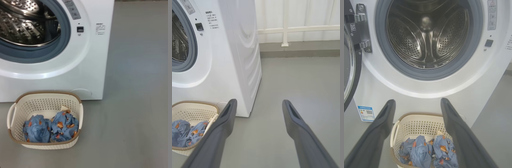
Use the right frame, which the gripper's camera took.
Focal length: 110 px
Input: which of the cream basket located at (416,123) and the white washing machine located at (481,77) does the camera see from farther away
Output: cream basket
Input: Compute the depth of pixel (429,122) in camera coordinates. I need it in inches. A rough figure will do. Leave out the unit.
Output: 21
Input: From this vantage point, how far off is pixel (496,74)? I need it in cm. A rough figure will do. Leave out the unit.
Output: 42
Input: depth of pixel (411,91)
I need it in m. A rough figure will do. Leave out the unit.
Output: 0.47
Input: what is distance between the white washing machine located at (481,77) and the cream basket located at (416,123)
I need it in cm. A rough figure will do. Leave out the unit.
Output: 34
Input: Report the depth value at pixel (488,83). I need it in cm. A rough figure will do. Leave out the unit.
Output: 45
